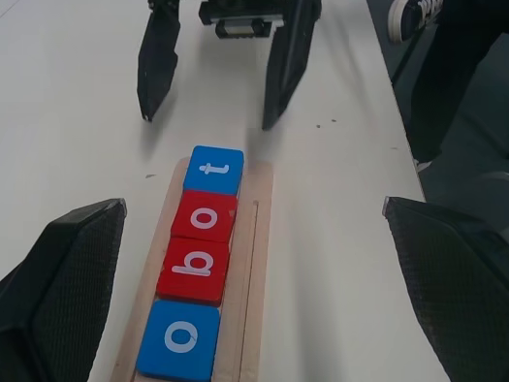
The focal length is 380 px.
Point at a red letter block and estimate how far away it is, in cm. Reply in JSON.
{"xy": [193, 273], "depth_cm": 18.1}
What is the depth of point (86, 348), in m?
0.08
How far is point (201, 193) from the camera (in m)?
0.21
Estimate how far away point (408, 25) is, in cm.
88.9
